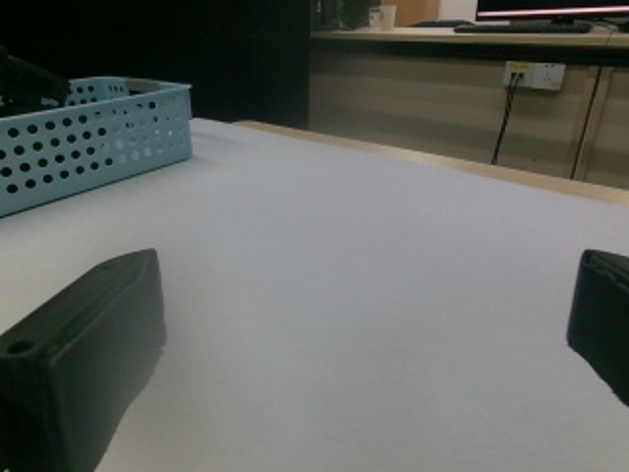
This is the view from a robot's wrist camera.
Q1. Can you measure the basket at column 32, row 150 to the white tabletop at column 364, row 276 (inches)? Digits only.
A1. 13

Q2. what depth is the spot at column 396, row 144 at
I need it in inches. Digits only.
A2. 66

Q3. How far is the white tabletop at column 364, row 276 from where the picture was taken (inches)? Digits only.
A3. 11

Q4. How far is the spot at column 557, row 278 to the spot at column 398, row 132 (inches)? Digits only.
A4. 57

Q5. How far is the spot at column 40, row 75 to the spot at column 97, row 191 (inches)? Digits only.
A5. 5

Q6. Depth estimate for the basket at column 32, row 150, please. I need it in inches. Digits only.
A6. 15

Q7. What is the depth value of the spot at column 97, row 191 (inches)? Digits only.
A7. 17

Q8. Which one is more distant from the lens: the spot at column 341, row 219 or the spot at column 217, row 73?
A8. spot at column 217, row 73

